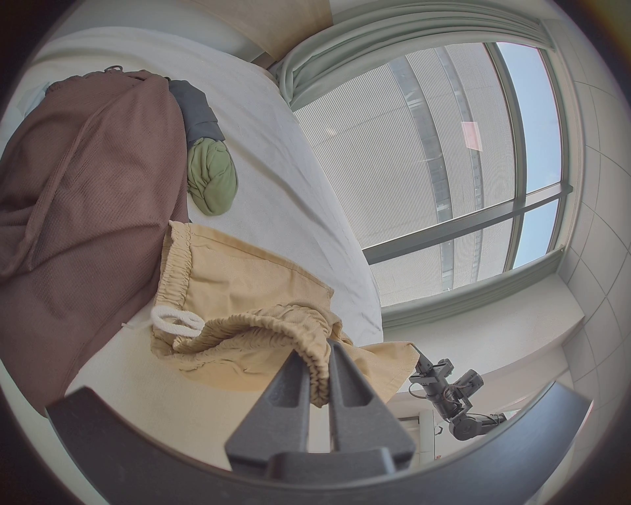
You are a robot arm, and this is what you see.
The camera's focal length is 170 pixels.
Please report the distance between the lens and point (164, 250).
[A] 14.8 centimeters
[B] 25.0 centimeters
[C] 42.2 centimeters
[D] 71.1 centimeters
A
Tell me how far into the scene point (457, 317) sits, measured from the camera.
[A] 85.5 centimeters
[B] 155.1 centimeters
B
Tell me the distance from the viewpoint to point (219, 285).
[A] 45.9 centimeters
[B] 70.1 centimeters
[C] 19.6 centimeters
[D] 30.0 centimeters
C
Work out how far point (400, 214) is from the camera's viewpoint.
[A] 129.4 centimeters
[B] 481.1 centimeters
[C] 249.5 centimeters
A
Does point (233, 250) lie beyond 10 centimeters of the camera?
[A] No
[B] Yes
B
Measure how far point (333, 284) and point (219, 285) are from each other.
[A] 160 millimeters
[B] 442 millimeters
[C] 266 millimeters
B
